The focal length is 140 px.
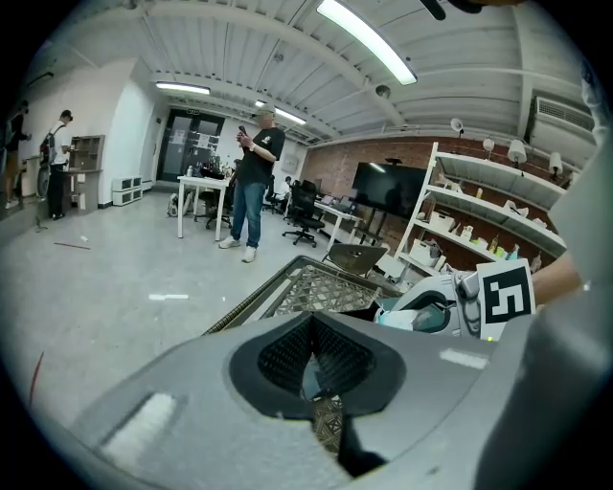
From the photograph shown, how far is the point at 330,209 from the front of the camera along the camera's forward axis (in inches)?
107.06

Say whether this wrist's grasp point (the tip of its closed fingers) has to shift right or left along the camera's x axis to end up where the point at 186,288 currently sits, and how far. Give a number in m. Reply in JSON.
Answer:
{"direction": "left", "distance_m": 0.984}

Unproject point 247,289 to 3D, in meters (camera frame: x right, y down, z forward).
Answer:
(-0.534, 0.429, 1.185)

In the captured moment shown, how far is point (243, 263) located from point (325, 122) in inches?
158.09

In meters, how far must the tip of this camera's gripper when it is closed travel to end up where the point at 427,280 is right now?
0.186

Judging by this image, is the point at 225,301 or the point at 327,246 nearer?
the point at 225,301

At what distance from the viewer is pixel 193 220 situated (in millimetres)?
2098

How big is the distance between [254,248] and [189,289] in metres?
0.841

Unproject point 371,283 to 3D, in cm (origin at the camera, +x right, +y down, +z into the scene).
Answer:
(23.8, 16.3, 51.2)

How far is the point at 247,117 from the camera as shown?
3.295 m

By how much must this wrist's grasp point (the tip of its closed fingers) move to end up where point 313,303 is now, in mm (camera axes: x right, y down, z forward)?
(6, 116, 260)

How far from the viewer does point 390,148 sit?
2318 millimetres

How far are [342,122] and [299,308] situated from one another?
165.59 inches

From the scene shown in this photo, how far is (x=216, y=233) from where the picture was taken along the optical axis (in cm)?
172.1

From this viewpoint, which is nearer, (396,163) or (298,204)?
(396,163)

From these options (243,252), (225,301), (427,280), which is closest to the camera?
(427,280)

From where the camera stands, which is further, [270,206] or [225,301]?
[270,206]

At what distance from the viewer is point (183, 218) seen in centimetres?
204.0

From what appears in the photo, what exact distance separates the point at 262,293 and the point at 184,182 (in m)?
1.809

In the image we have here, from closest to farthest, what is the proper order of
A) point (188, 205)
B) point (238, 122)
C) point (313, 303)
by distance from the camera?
point (313, 303) → point (188, 205) → point (238, 122)

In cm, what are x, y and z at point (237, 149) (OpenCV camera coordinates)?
(-219.4, -282.0, 376.8)

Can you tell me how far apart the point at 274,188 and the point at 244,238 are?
126.69 inches

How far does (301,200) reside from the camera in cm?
266.8

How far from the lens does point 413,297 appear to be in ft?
0.607

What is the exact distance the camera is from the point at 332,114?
2.736m

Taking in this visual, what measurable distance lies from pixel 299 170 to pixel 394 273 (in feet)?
14.600

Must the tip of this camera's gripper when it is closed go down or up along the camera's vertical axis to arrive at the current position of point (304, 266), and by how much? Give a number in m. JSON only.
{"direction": "down", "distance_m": 0.043}
